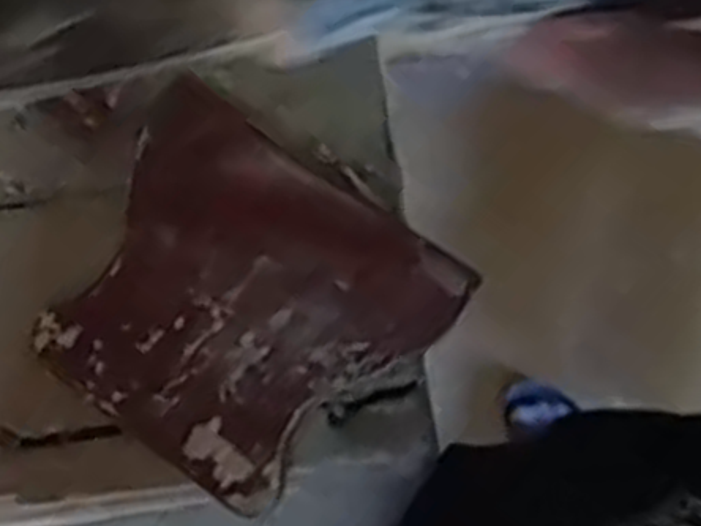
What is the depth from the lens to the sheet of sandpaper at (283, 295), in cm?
37.0
